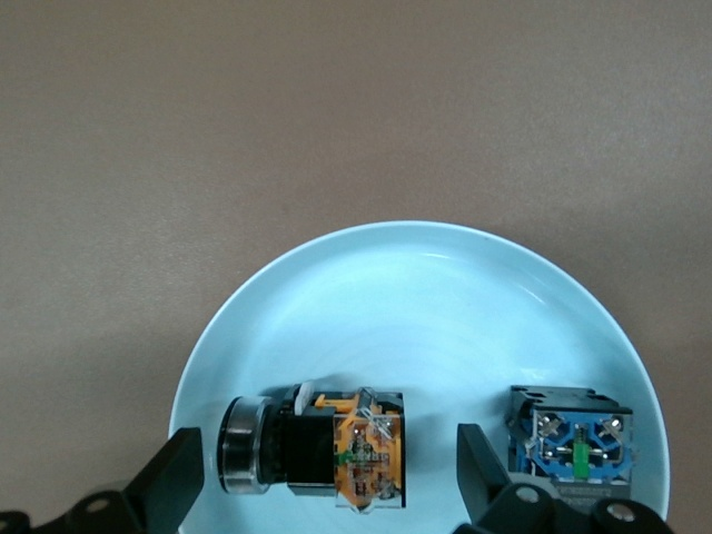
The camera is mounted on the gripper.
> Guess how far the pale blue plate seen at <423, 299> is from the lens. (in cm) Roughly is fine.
17 cm
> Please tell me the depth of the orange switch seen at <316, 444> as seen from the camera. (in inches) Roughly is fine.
6 in
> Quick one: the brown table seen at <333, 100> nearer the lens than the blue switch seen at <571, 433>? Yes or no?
No
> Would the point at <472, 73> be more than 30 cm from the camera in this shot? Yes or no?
No
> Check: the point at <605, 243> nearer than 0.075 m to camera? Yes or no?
No
